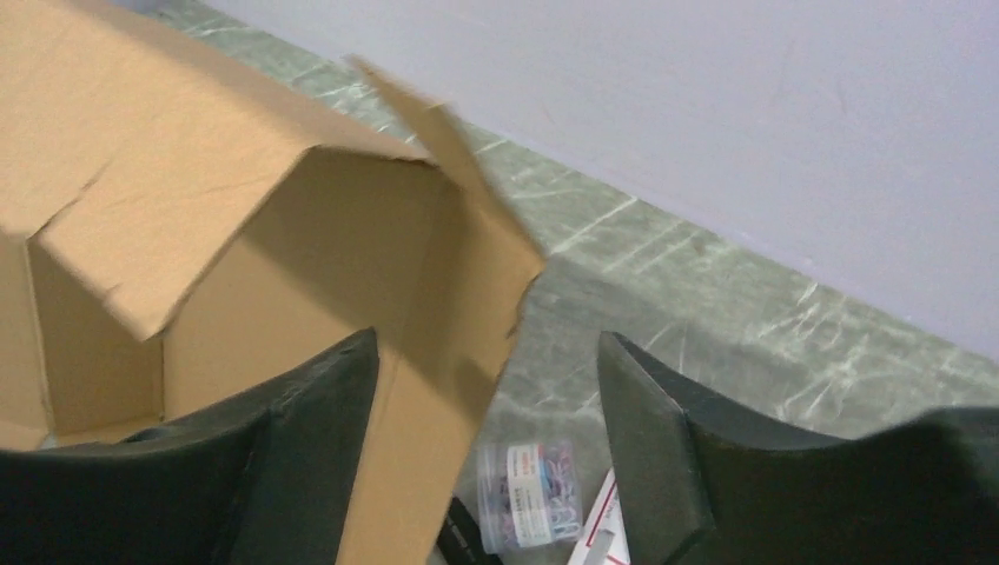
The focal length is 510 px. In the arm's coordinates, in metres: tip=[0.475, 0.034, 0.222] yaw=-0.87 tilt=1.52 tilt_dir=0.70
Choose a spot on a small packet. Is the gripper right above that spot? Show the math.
Small packet: at (526, 496)
Where the gripper would land: (514, 489)
Offset right in the image ≈ 0.006 m
Offset up in the image ≈ -0.002 m
Image right, in the arm's axes = (cos(yaw), sin(yaw)) = (cos(-0.87), sin(-0.87)) = (0.645, -0.764)
Image up, in the arm's axes = (-sin(yaw), cos(yaw)) = (0.764, 0.645)
Move = offset right × image right + offset up × image up = 0.006 × (0.645, -0.764) + (-0.002) × (0.764, 0.645) = (0.002, -0.006) m
Target = tip + move = (0.475, 0.034) + (0.002, -0.006) = (0.477, 0.028) m
Length of the move = √(0.002² + (-0.006)²) = 0.006 m
Lined up (within 0.02 m)? 0.006 < 0.02, so yes
